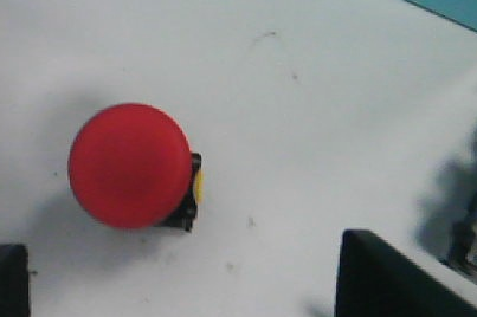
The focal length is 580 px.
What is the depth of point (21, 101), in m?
0.27
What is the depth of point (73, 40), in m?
0.27
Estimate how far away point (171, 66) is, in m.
0.27
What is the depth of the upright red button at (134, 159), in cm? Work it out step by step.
True size ~ 4.0 cm
Edge pixels: (133, 229), (136, 103)
Size in pixels = sqrt((136 - 133)**2 + (229 - 103)**2) = 126 px
Depth = focal length * true size / size in pixels = 580 * 4.0 / 126 = 18.4 cm
